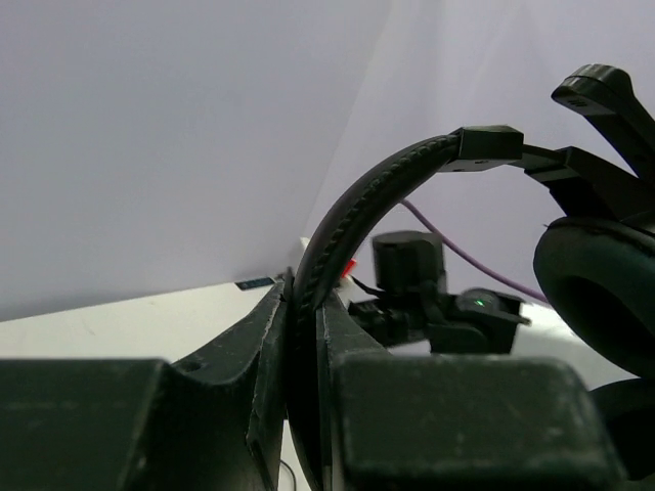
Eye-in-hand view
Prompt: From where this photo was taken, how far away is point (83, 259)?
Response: 0.678 m

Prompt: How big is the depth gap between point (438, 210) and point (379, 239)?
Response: 0.392 m

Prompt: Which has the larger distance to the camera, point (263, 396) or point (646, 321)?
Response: point (646, 321)

